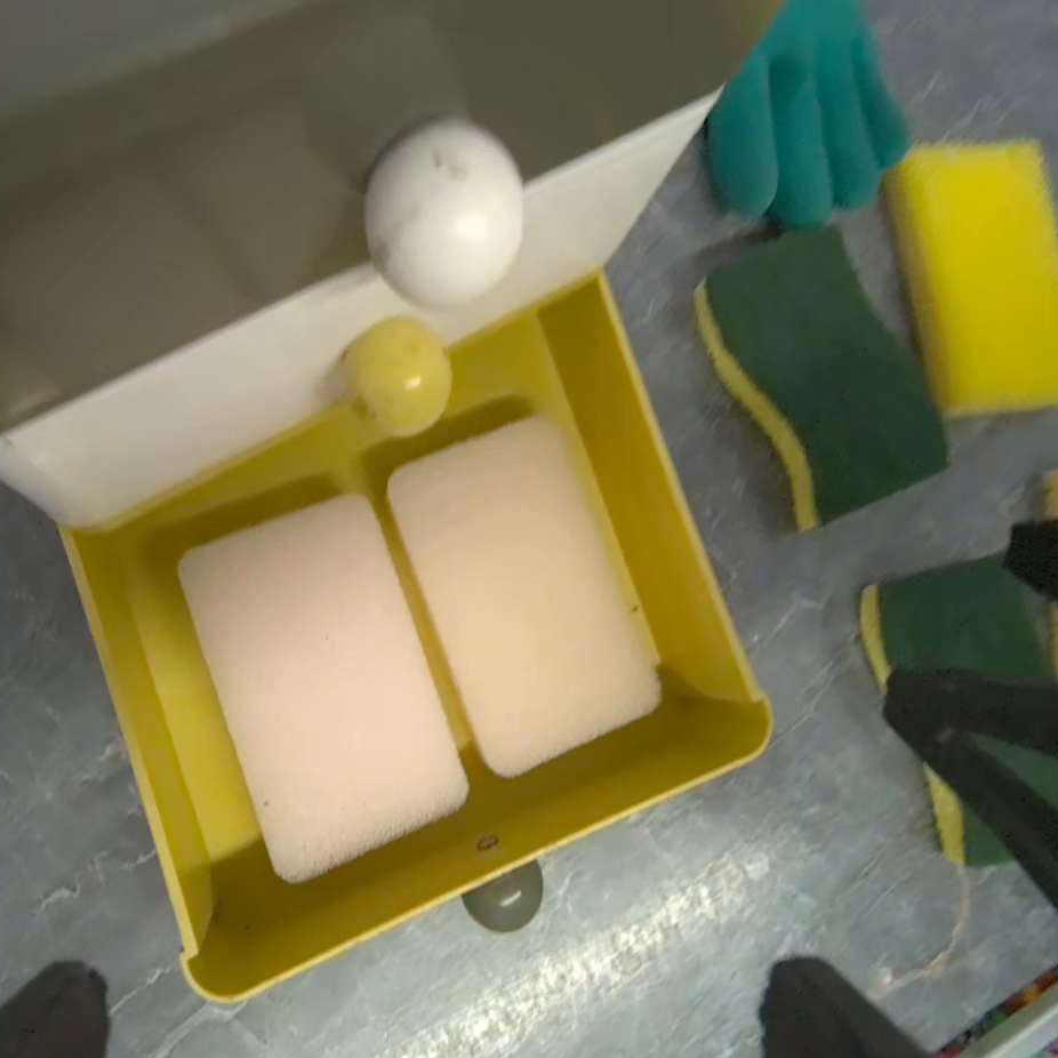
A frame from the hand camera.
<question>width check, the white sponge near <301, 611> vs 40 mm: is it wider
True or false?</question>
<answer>true</answer>
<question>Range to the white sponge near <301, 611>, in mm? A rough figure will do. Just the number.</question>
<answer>271</answer>
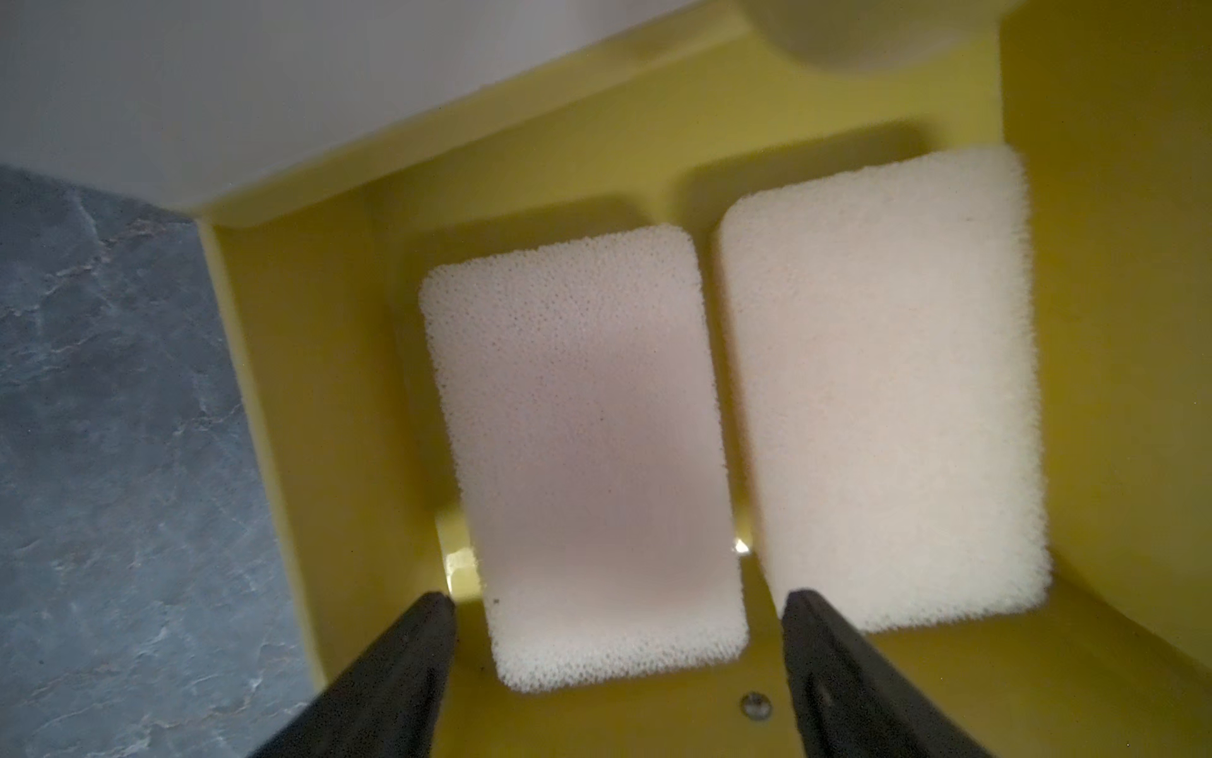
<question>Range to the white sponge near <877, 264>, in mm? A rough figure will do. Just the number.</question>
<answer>104</answer>
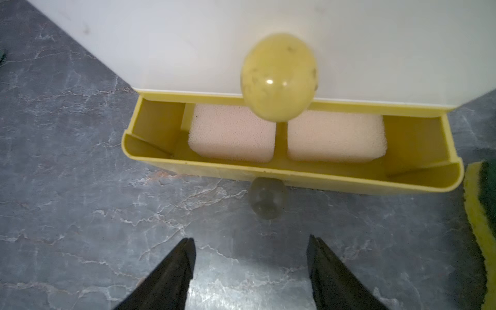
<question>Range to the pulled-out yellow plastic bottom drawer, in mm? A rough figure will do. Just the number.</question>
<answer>113</answer>
